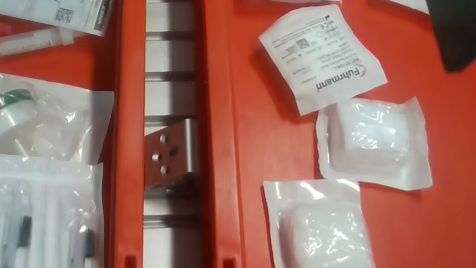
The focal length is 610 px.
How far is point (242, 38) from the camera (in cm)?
51.2
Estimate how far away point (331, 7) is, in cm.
49.5
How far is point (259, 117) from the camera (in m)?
0.477
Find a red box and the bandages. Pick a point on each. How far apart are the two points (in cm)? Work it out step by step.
Red box: at (456, 195), depth: about 45.3 cm
Bandages: at (321, 57), depth: about 47.2 cm
Difference in the image plane: about 13.9 cm
Depth difference = 47.2 - 45.3 = 1.9 cm
Distance = sqrt(difference in the image plane^2 + depth difference^2) = sqrt(13.9^2 + 1.9^2) = 14.0 cm
